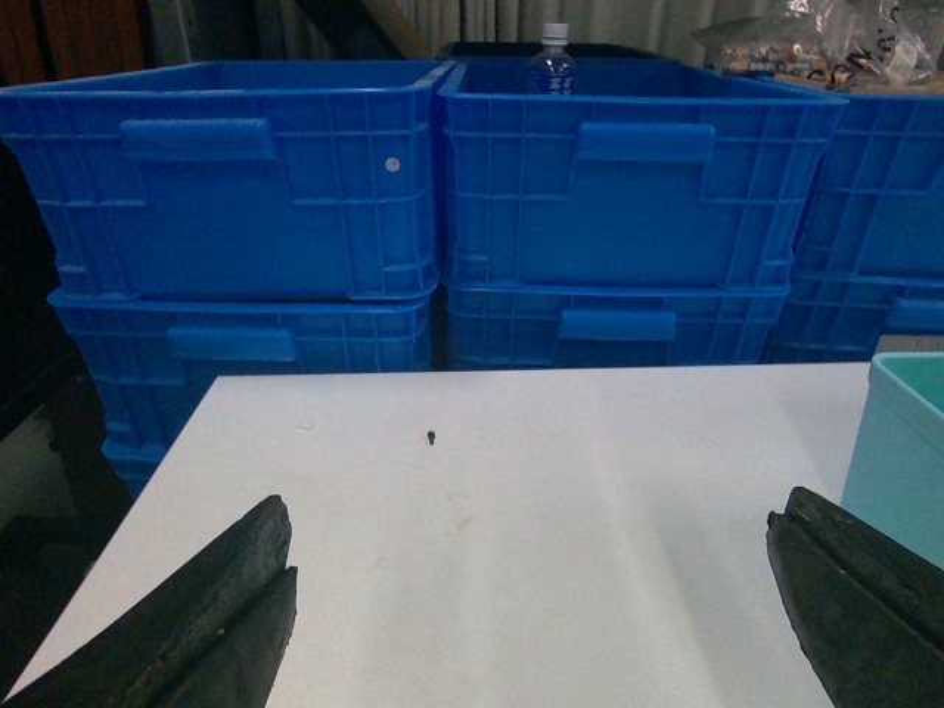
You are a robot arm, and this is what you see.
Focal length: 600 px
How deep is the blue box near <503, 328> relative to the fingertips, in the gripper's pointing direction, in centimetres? 41.2 cm.
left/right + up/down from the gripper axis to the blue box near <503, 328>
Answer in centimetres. Right by 0.8 cm; down by 17.3 cm.
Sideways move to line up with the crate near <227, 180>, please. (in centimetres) Left by 19.6 cm.
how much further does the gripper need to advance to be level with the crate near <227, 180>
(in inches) 14.6 in.
